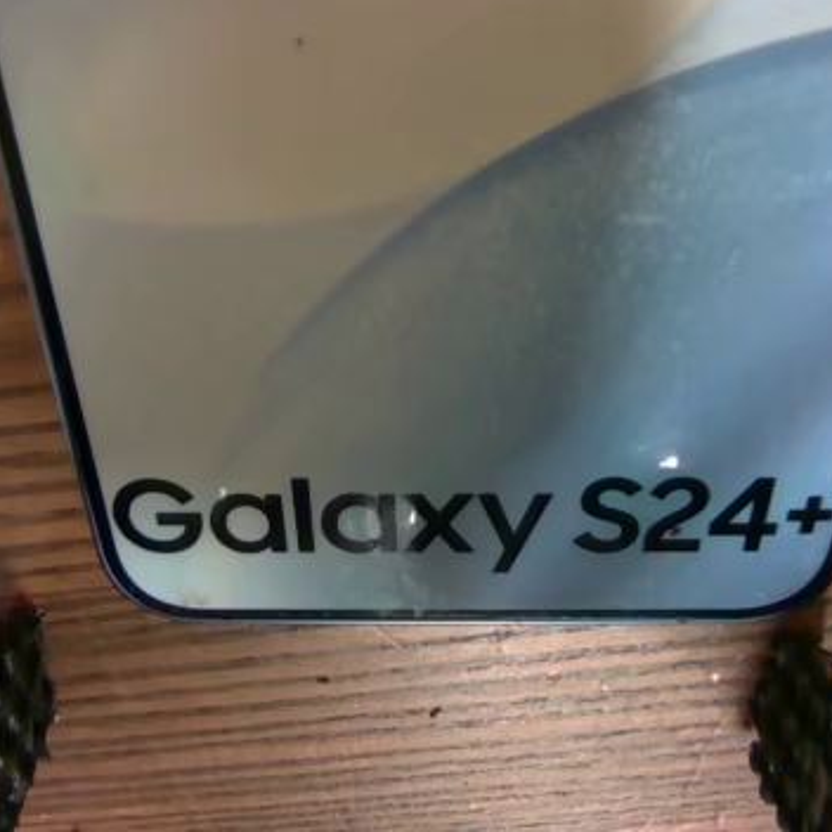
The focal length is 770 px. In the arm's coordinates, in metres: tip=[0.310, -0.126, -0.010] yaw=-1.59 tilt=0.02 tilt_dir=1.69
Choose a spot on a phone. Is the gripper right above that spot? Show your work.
Phone: pixel (483, 239)
Spot straight below the gripper: (405, 680)
Offset right in the image ~ 0.007 m
Offset up in the image ~ 0.056 m
Image right, in the arm's axes = (cos(yaw), sin(yaw)) = (cos(-1.59), sin(-1.59)) = (-0.019, -1.000)
Image up, in the arm's axes = (-sin(yaw), cos(yaw)) = (1.000, -0.019)
Move = offset right * image right + offset up * image up = 0.007 * (-0.019, -1.000) + 0.056 * (1.000, -0.019) = (0.056, -0.008) m
Target = tip + move = (0.310, -0.126) + (0.056, -0.008) = (0.366, -0.134) m
Length of the move = sqrt(0.056**2 + (-0.008)**2) = 0.057 m
Lined up (within 0.02 m)? 0.057 >= 0.02, so no
